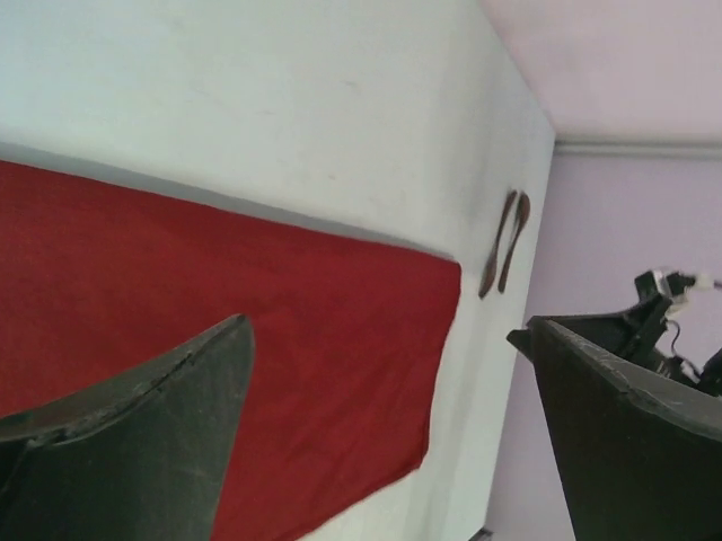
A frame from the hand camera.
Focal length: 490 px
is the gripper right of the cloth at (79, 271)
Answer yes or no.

Yes

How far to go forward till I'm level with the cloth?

57 mm

